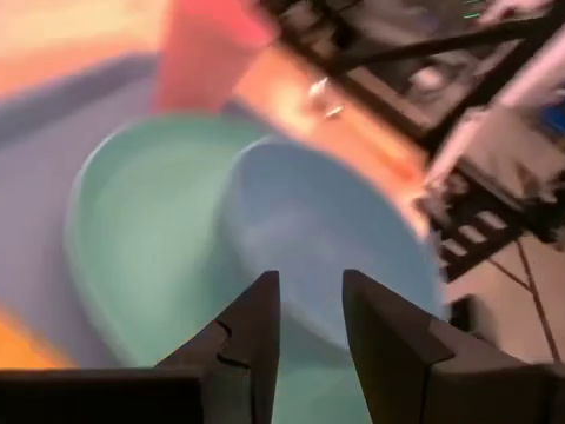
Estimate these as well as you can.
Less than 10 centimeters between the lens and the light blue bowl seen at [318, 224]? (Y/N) N
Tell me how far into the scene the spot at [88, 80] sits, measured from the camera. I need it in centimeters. approx. 30.1 centimeters
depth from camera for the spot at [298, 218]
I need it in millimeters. approx. 285 millimeters
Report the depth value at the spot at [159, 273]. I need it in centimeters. approx. 23.9 centimeters
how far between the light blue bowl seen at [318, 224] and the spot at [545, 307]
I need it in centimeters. approx. 296.9 centimeters
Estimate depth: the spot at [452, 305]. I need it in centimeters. approx. 33.2 centimeters
